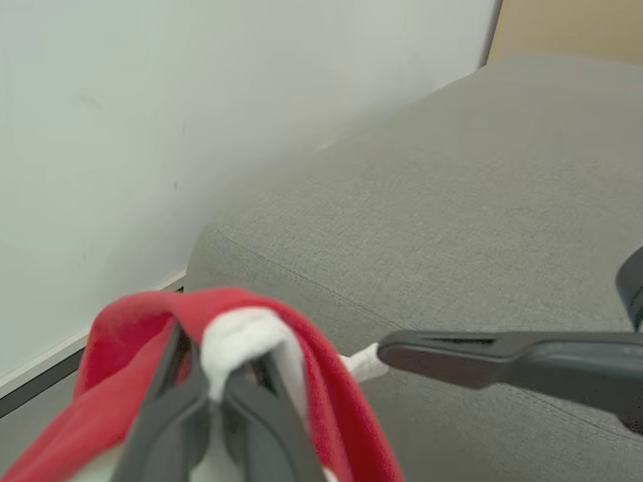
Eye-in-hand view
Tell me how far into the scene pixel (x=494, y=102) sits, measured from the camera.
~86.9 centimeters
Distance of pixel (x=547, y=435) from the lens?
~41.7 centimeters
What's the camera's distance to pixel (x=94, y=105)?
~63.9 centimeters
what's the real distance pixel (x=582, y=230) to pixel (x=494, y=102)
~37.1 centimeters
